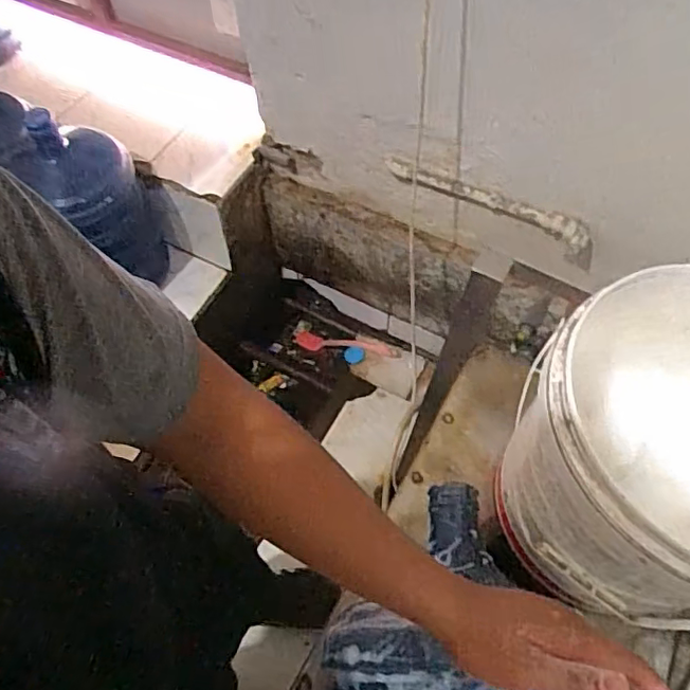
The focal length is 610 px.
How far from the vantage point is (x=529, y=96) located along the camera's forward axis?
101.5cm

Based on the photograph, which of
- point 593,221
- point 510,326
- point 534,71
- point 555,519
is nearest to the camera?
point 555,519

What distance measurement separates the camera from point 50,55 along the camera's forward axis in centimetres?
155.2

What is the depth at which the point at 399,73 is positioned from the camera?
1105 millimetres

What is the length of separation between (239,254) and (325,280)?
25.2 cm

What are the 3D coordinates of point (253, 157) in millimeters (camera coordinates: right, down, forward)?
(-206, -423, 1364)

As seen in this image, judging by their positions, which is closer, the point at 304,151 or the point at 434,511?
the point at 434,511

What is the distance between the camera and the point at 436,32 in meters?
1.00

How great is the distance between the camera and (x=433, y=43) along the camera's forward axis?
40.38 inches

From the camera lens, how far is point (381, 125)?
3.906ft

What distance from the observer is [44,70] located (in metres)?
1.58

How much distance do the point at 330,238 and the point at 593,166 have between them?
625 millimetres

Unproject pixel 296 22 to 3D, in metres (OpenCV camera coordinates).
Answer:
(-0.092, -0.619, 1.164)

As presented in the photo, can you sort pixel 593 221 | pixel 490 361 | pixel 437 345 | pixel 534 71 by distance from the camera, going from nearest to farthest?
1. pixel 490 361
2. pixel 534 71
3. pixel 593 221
4. pixel 437 345

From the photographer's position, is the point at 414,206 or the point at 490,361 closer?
the point at 490,361

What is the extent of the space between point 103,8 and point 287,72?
21.68 inches

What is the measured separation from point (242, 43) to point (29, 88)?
63.9 cm

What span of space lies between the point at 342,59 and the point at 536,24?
38.8 centimetres

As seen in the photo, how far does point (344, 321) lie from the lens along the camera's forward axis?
176.7 cm

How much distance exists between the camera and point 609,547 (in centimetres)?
53.9

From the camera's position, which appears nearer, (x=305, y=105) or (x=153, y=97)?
(x=305, y=105)

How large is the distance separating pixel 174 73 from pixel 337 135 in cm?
46.0

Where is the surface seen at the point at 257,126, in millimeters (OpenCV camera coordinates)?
(-195, -489, 1356)
